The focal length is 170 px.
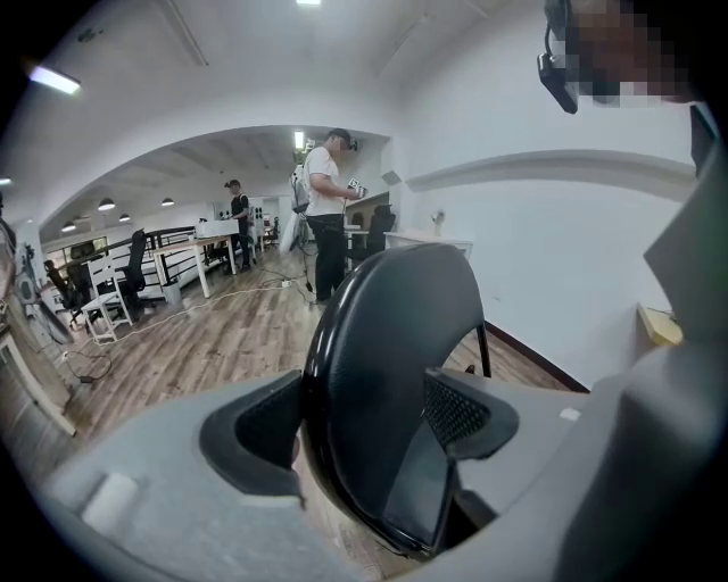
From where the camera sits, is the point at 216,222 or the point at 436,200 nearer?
the point at 436,200

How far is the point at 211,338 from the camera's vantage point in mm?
1202

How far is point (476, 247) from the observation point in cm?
148.5

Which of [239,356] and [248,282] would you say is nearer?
[239,356]

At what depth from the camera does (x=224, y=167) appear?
3943 mm

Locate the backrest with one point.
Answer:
[387,330]

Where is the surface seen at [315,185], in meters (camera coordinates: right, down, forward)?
(-0.379, -0.853, 1.257)

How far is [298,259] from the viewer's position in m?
4.12

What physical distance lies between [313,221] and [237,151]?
556.3 cm

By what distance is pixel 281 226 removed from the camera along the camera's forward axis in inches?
204.79

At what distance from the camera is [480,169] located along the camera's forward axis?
4.074 ft

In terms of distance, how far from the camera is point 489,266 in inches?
53.86

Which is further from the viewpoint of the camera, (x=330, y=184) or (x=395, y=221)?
(x=395, y=221)

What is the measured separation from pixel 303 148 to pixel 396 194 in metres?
3.24

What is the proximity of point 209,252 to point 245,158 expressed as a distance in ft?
12.31

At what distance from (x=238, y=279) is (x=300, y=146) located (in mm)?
3641

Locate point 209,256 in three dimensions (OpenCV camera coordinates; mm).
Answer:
(-3396, -740, 3054)

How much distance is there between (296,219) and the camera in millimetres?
1434
